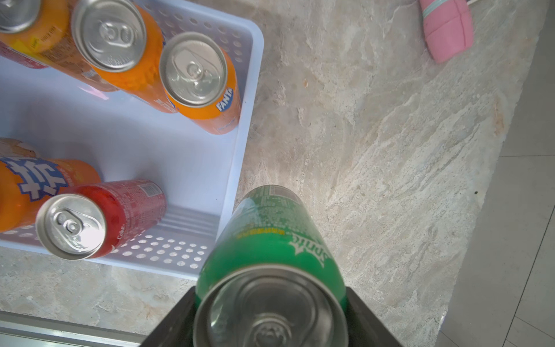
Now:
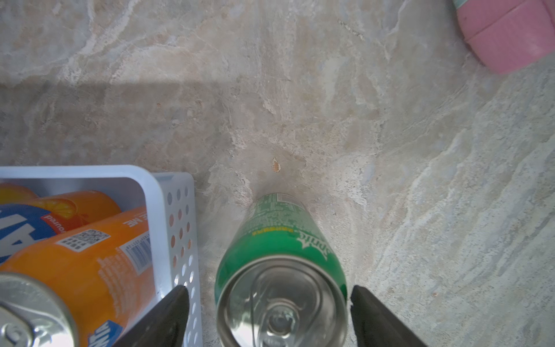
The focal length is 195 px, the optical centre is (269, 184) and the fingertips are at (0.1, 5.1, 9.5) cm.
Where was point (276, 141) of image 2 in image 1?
[308, 67]
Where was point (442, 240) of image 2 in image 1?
[394, 160]
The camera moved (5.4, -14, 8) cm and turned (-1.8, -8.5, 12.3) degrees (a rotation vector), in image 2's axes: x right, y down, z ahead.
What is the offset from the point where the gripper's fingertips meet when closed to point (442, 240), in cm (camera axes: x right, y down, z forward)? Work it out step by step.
In image 1: (394, 160)
Lens distortion: small
With the camera's turn undone = (394, 160) rotated by (1.8, 8.5, -12.3) degrees = (430, 118)
Parallax in y = 118 − 240 = -122 px
Pixels from centre = 118 − 184 = -66 px
Depth = (focal length × move down − pixels from centre × move ahead) / parallax = (195 × (-14) − (-66) × 8) / (-122) = (-2730 − (-528)) / (-122) = -2202 / (-122) = 18.0 cm
Right of the camera ≈ 16.1 cm
Down from the camera ≈ 4.8 cm
Offset = (right, down, depth) − fingertips = (16.1, 4.8, 18.0) − (0.1, 5.1, 9.5) = (16.0, -0.3, 8.5) cm
Would the fingertips close on that exact spot? no
